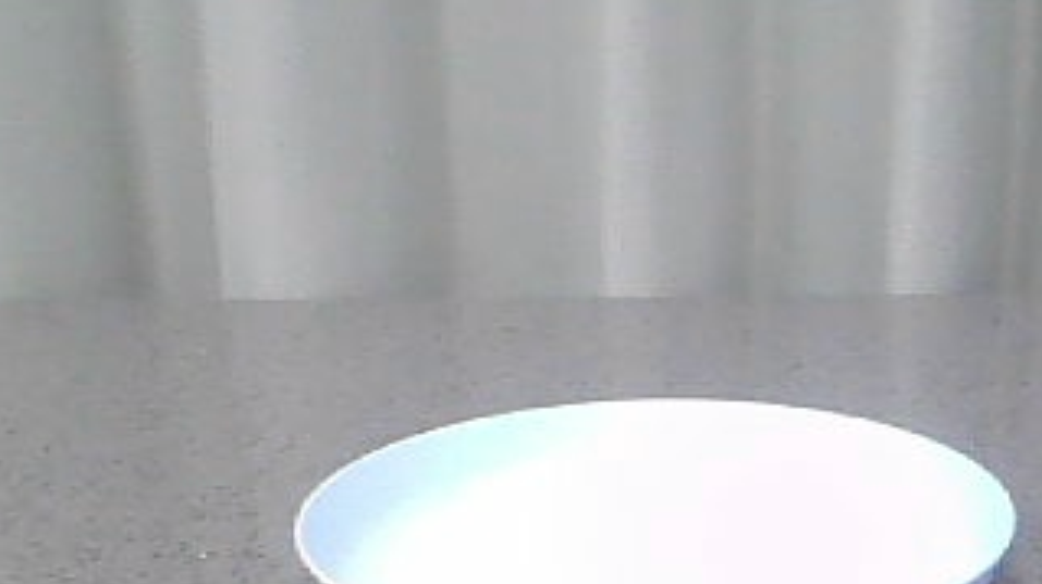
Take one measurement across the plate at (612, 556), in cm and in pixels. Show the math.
Physical span ~ 17.2 cm
Opposite edges: (298, 554), (1004, 554)
Span in the image = 1004 - 298 = 706 px
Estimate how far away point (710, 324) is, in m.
0.694
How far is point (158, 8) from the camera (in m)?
0.695
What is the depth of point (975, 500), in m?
0.429
